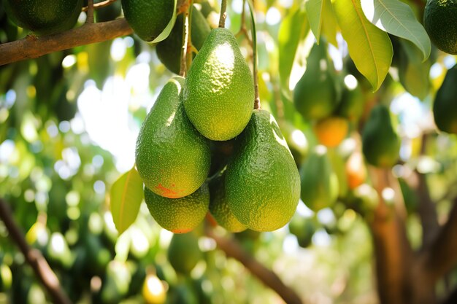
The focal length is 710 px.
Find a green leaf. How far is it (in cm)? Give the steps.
Position in the image: (290, 41)
Edge pixels: (281, 86), (298, 7)
Size in pixels = √((298 - 281)² + (86 - 7)²) = 81 px
Physical size ≈ 10.3 cm
Distance from the camera = focal length · physical size / size in pixels = 710 · 10.3 / 81 = 90.3 cm
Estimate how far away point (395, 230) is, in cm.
160.9
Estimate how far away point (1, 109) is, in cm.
136.9
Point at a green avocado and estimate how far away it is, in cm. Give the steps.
Position in the image: (171, 147)
Edge pixels: (169, 80), (176, 197)
Size in pixels = √((176 - 169)² + (197 - 80)²) = 117 px
Physical size ≈ 11.3 cm
Distance from the camera = focal length · physical size / size in pixels = 710 · 11.3 / 117 = 68.6 cm
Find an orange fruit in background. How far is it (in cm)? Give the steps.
Position in the image: (355, 170)
Edge pixels: (355, 188), (356, 151)
Size in pixels = √((356 - 355)² + (188 - 151)²) = 37 px
Physical size ≈ 7.6 cm
Distance from the camera = focal length · physical size / size in pixels = 710 · 7.6 / 37 = 145.8 cm
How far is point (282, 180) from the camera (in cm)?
67.0
